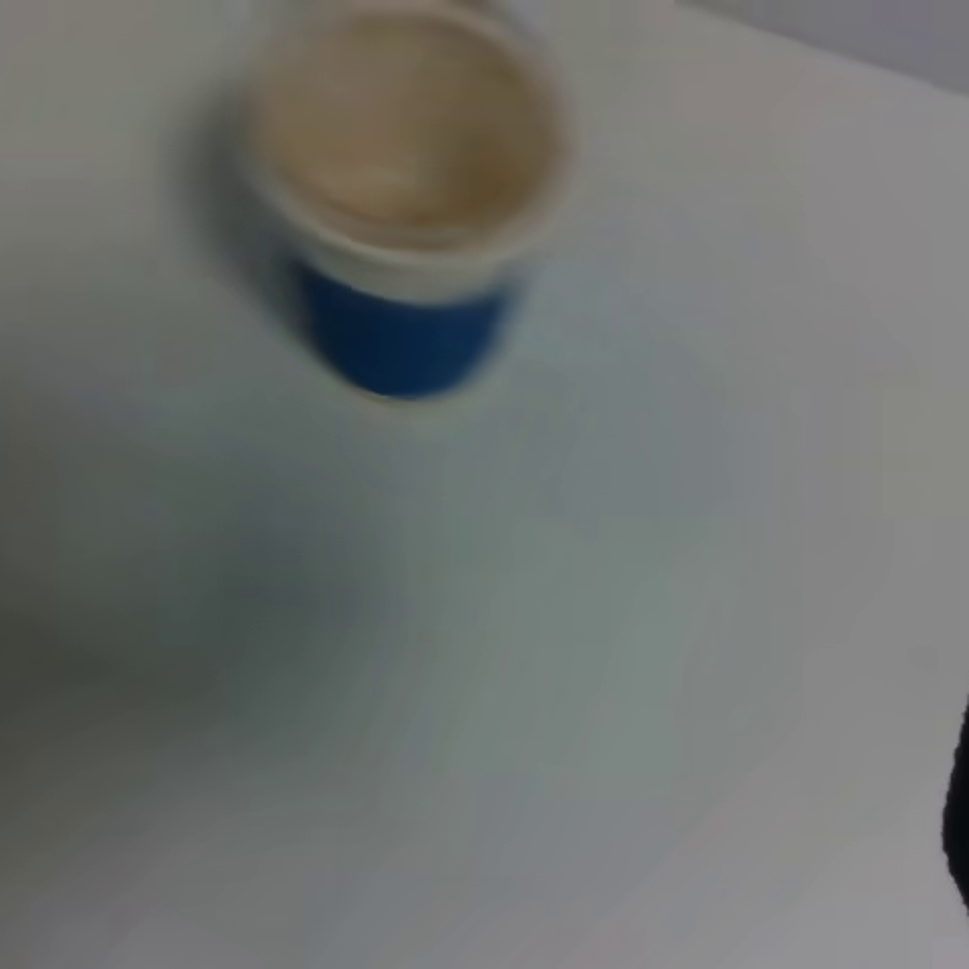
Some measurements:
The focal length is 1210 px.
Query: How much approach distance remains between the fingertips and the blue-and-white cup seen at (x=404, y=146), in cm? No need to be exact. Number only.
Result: 20
